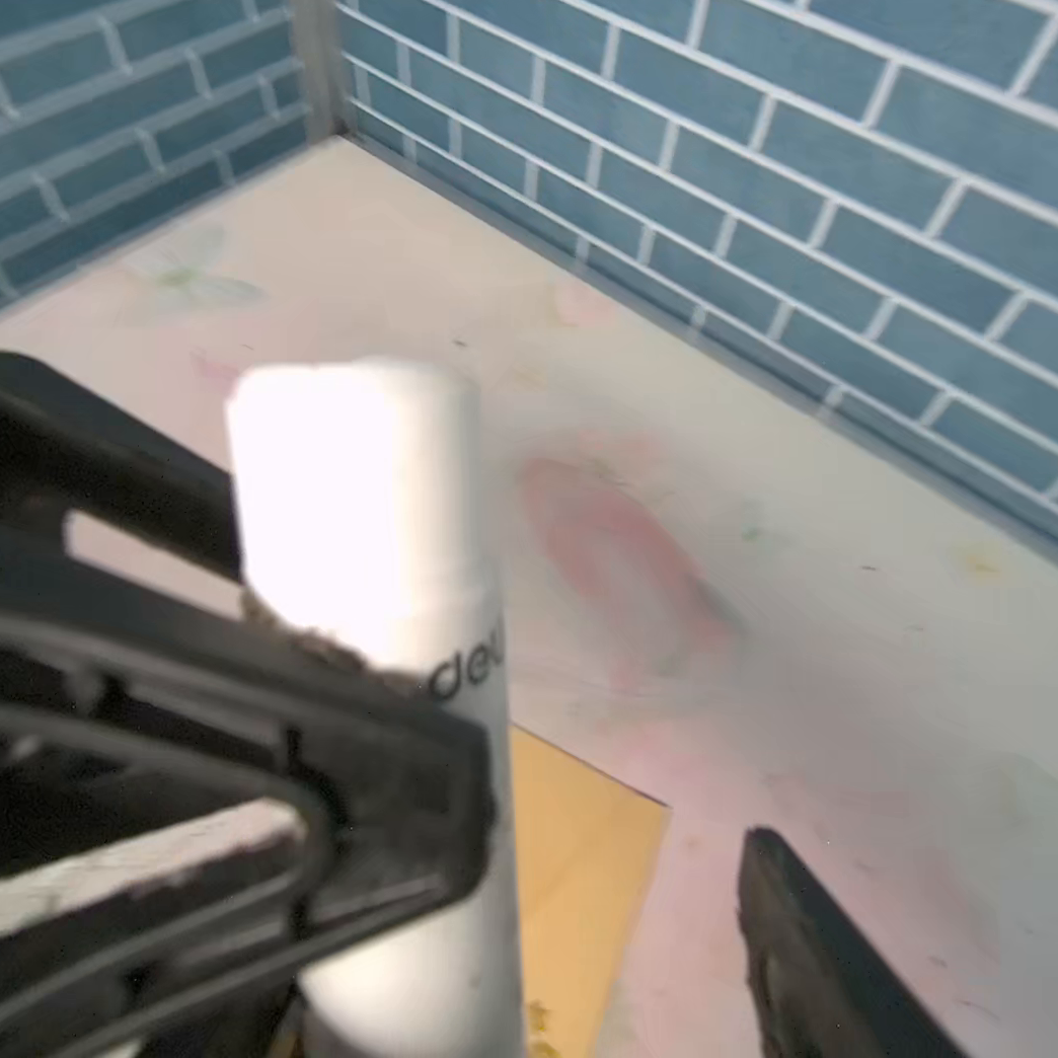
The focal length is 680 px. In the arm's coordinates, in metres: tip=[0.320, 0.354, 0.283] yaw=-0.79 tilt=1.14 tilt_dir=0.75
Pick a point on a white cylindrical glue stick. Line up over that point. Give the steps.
White cylindrical glue stick: pixel (372, 570)
Spot straight below the gripper: (487, 1000)
Error right in the picture ~ -0.016 m
Error up in the picture ~ 0.011 m
Picture right, in the arm's axes = (cos(yaw), sin(yaw)) = (cos(-0.79), sin(-0.79)) = (0.704, -0.710)
Picture up, in the arm's axes = (-sin(yaw), cos(yaw)) = (0.710, 0.704)
Move = error right * picture right + error up * picture up = -0.016 * (0.704, -0.710) + 0.011 * (0.710, 0.704) = (-0.003, 0.019) m
Goal = tip + move = (0.320, 0.354) + (-0.003, 0.019) = (0.317, 0.373) m
Distance to move = sqrt((-0.003)**2 + 0.019**2) = 0.019 m
Lined up to begin with (within 0.02 m)? 0.019 < 0.02, so yes
